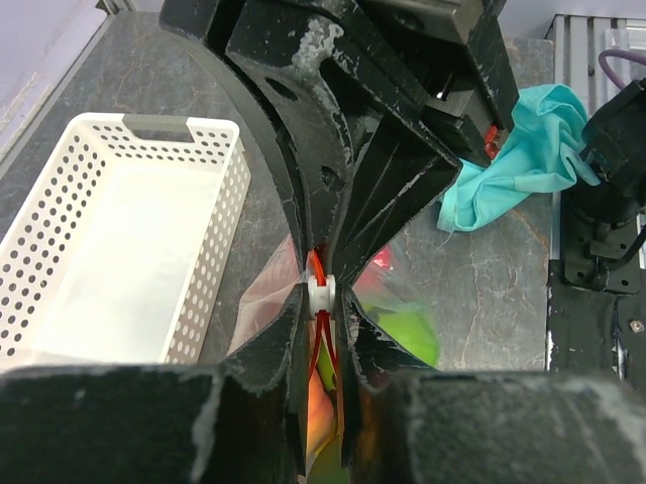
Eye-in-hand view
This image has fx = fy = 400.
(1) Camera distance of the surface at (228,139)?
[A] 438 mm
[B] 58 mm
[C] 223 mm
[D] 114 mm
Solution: A
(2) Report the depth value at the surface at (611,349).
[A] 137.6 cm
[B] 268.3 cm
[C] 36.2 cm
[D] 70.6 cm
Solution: C
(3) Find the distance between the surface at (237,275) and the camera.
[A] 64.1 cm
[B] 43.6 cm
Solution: B
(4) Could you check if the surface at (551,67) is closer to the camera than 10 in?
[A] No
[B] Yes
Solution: A
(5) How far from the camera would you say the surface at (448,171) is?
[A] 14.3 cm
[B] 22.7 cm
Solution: A
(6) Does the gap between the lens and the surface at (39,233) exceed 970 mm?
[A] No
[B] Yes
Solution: A
